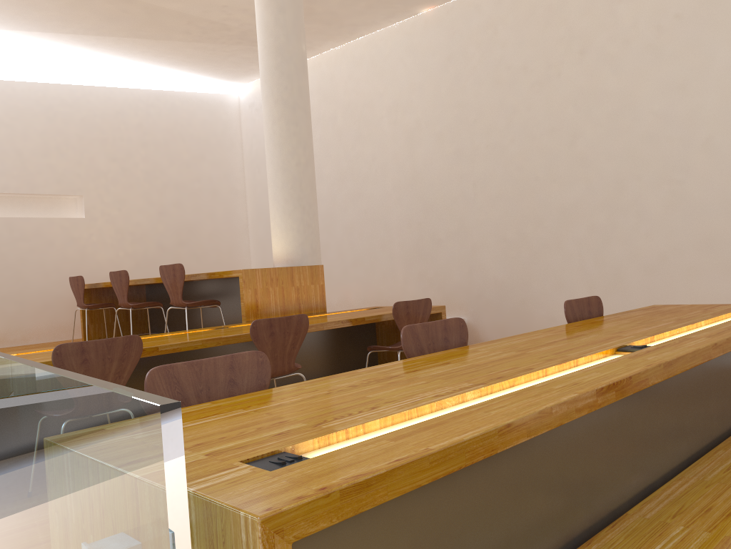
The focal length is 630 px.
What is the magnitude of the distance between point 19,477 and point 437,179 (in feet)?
17.9

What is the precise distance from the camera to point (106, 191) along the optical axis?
7521 mm

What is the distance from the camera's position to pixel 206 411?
148 centimetres

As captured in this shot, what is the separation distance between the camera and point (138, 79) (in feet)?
26.2

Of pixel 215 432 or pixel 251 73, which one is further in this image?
pixel 251 73

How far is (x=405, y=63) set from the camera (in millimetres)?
6647

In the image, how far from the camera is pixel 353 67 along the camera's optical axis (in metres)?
7.21

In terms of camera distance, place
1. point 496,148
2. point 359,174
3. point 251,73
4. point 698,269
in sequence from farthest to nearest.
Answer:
1. point 251,73
2. point 359,174
3. point 496,148
4. point 698,269

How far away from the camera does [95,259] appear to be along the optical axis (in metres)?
7.40

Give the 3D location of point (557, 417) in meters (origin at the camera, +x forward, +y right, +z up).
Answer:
(1.31, 0.40, -0.30)

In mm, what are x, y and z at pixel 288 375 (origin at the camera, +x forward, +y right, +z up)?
(3522, -427, -562)

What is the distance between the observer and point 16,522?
1.40 metres

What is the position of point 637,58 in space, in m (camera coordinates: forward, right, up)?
(4.93, 2.12, 1.68)

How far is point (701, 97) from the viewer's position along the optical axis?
182 inches

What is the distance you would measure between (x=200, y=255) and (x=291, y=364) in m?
5.22

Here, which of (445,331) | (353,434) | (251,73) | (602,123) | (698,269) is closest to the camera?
(353,434)

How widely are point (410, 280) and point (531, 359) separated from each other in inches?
190

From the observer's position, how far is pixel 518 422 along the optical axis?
1.21 metres

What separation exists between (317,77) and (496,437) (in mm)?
7085

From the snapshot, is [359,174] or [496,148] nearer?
[496,148]

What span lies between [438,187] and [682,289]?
2.52 meters

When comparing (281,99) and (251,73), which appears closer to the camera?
(281,99)

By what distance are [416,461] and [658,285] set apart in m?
4.48
